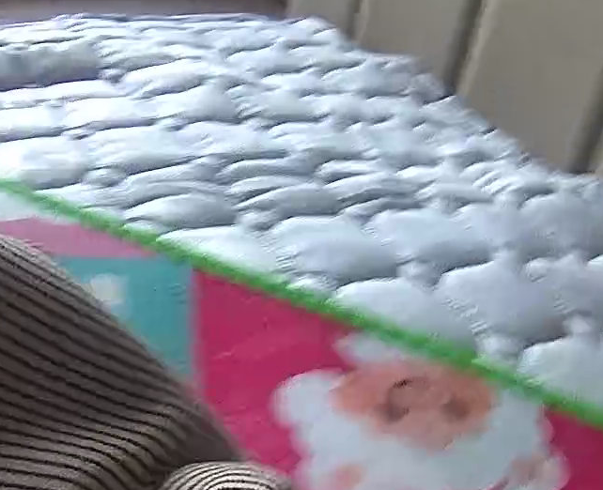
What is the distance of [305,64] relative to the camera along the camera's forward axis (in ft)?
1.516

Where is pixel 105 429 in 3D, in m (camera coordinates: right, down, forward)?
(-0.040, 0.037, 0.137)

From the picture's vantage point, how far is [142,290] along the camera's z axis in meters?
0.255

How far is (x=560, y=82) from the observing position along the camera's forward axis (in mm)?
533

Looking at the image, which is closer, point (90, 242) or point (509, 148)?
point (90, 242)

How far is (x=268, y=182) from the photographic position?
1.098 ft

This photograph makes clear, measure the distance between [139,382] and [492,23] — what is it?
0.525 metres

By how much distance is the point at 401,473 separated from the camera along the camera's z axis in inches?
8.08

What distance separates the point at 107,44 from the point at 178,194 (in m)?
0.202

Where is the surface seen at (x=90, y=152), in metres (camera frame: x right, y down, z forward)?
(-0.105, -0.049, 0.345)

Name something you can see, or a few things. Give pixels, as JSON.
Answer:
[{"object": "sweater", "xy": [12, 400]}]

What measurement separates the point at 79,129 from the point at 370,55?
22.2cm

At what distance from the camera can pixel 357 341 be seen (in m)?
0.249

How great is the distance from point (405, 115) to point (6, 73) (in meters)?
0.251

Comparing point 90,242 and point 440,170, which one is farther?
point 440,170

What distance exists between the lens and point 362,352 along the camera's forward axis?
0.244 meters

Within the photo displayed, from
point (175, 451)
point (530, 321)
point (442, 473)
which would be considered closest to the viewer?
point (175, 451)

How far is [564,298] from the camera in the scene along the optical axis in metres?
0.283
